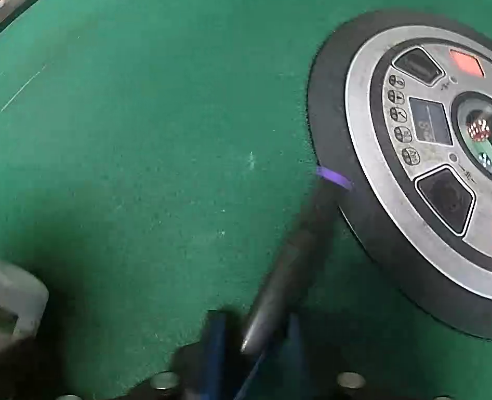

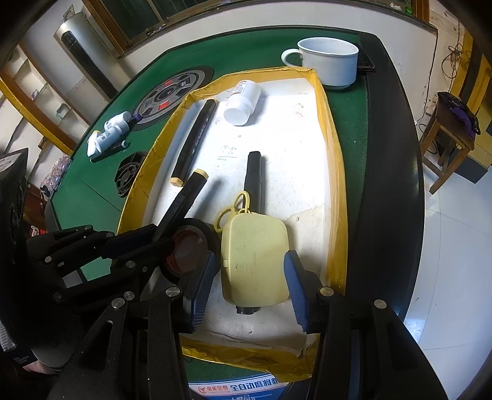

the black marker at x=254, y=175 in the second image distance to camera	16.3 cm.
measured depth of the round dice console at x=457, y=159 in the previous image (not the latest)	15.4 cm.
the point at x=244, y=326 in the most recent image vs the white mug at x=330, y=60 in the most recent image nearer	The point at x=244, y=326 in the most recent image.
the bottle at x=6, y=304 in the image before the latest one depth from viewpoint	9.8 cm.
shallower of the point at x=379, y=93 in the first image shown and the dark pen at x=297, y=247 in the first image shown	The dark pen at x=297, y=247 in the first image shown.
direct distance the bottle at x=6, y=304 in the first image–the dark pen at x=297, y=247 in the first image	12.5 cm.
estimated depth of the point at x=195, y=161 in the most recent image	20.7 cm.
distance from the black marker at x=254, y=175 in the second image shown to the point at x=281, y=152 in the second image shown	4.1 cm.
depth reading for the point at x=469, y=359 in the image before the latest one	11.7 cm.
